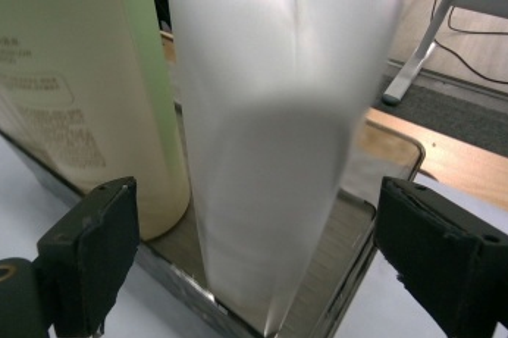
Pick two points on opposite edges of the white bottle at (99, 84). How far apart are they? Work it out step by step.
Actual span ≈ 7.7 cm
Endpoints: (31, 131), (160, 44)
Apparent span = √((160 − 31)² + (131 − 44)²) = 156 px
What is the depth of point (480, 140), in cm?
116.0
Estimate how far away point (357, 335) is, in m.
0.201
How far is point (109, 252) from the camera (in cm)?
7.8
